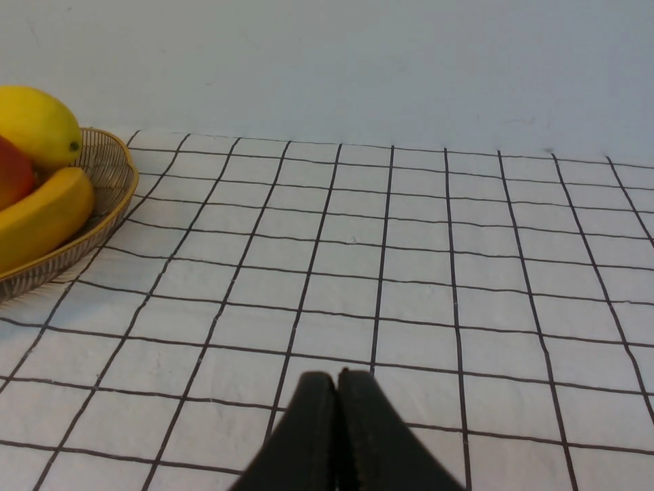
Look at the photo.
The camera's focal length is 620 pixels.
Prompt: Is it more than 800 mm from the camera to point x=415, y=266? Write 1 for yes and 0 for no.
Response: 0

Prompt: Distance, point x=415, y=266 to point x=150, y=292?
Response: 179 mm

Prompt: is point x=483, y=181 nearer to camera compared to point x=150, y=292
Write 1 for yes and 0 for no.
Response: 0

Prompt: Distance from point x=206, y=49 to point x=88, y=82?
Response: 118 mm

Prompt: Guess how far point x=131, y=392 is from the lens.
Response: 325 mm

Prompt: What's the depth to point x=206, y=49?
Response: 540 mm

Prompt: How far is point x=88, y=82 from me, looking through this camera?
Response: 566 mm

